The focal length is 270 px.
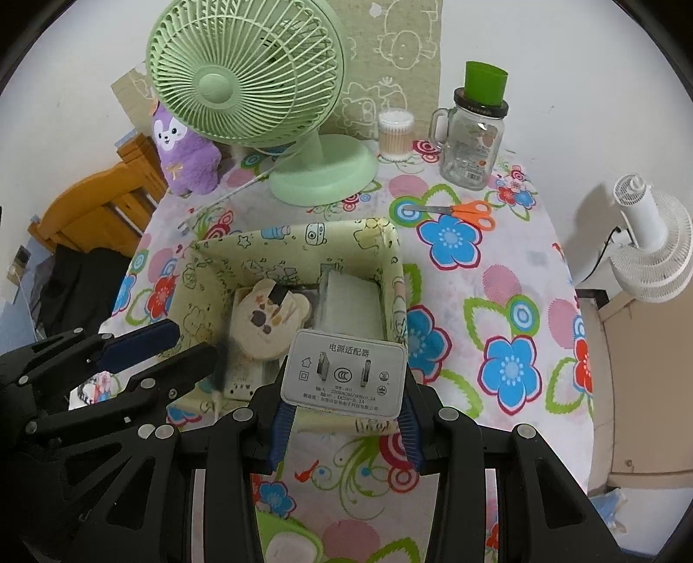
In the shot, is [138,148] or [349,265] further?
[138,148]

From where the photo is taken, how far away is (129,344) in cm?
11.0

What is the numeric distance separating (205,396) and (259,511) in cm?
13.7

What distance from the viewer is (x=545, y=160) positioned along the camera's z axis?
1.299 ft

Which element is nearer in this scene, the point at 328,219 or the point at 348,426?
the point at 348,426

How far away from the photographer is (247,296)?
0.265m

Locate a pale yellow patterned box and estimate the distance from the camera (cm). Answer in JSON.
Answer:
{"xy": [295, 238], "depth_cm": 22.3}

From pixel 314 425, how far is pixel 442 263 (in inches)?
9.20

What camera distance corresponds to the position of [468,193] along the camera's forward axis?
34.6 cm

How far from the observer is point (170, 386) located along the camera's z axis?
94 millimetres

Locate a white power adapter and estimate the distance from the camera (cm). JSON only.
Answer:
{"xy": [344, 373], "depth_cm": 8.4}

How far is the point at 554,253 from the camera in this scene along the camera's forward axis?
0.936 ft

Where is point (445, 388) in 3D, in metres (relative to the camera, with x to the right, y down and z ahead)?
(0.100, 0.091, 0.241)

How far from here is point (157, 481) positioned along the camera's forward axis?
0.144 ft

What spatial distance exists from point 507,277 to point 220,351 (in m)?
0.344

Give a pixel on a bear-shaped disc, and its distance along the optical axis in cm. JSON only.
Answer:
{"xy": [269, 321], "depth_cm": 24.8}

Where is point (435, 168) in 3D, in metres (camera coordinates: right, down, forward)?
(0.146, -0.206, 0.377)

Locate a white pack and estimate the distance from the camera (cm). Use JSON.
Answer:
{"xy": [349, 303], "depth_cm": 22.9}

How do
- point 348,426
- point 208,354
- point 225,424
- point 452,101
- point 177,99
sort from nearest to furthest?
point 225,424 → point 208,354 → point 348,426 → point 177,99 → point 452,101

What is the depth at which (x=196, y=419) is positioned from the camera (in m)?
0.253

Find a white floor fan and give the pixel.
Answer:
[650, 247]

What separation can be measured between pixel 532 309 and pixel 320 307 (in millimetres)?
245
